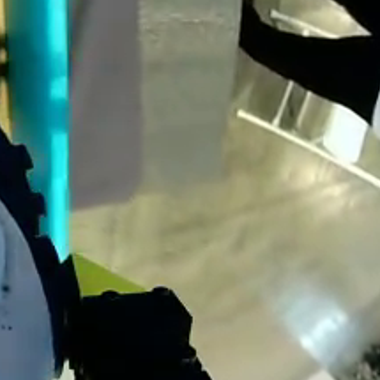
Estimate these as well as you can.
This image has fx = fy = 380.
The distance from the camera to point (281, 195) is 1.97 m.
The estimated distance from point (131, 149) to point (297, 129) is 1.55 m.
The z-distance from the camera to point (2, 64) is 0.25 m.
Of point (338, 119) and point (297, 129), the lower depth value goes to point (338, 119).
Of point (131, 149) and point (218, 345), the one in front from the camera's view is point (131, 149).
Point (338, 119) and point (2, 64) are 1.19 m apart.
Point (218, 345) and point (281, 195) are 1.21 m apart.
